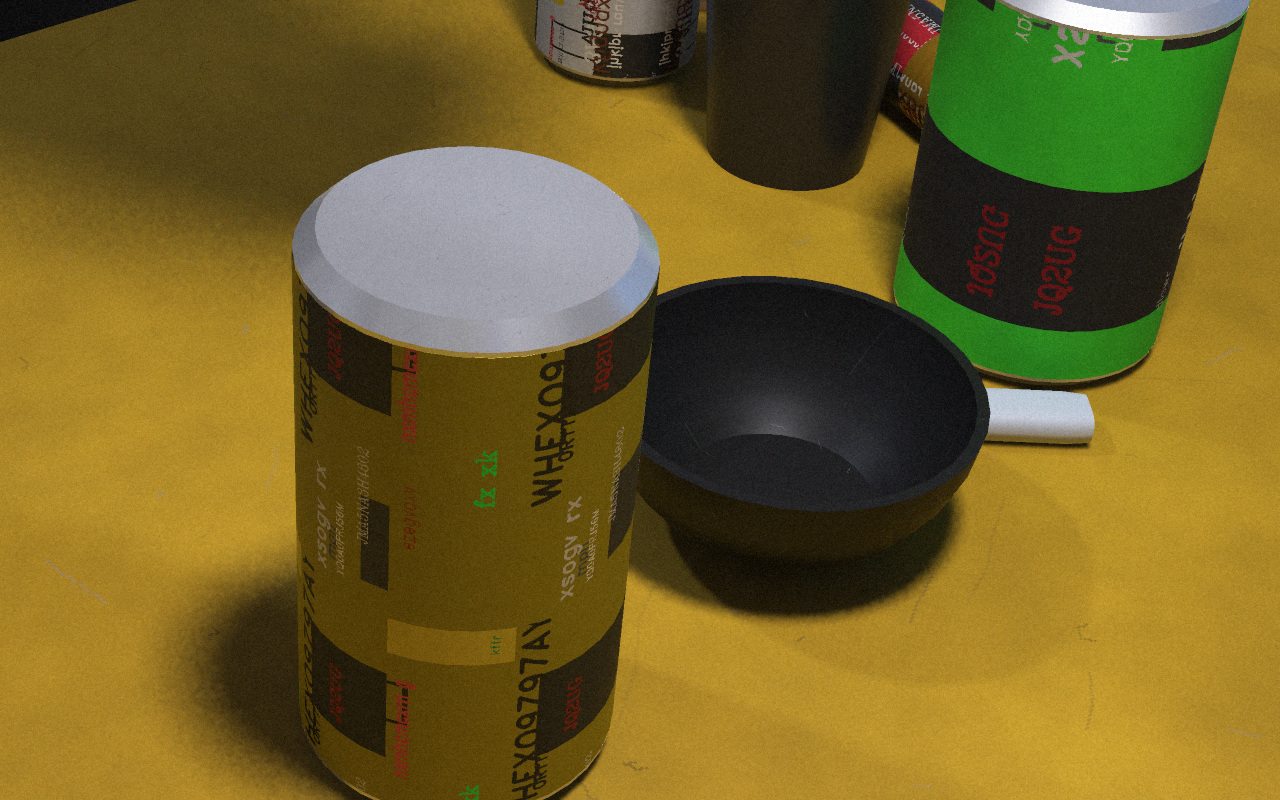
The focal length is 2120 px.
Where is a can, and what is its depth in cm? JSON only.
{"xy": [466, 468], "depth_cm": 37.0}
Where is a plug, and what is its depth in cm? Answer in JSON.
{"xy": [1039, 416], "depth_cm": 54.1}
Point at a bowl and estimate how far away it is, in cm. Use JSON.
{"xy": [802, 420], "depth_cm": 53.4}
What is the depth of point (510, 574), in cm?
38.6
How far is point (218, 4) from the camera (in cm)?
70.6
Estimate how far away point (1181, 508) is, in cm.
53.0
